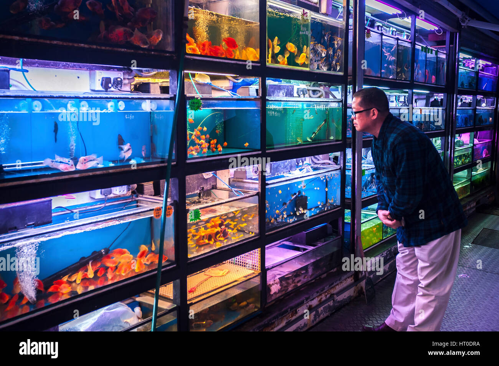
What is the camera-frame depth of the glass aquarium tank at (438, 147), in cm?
649.2
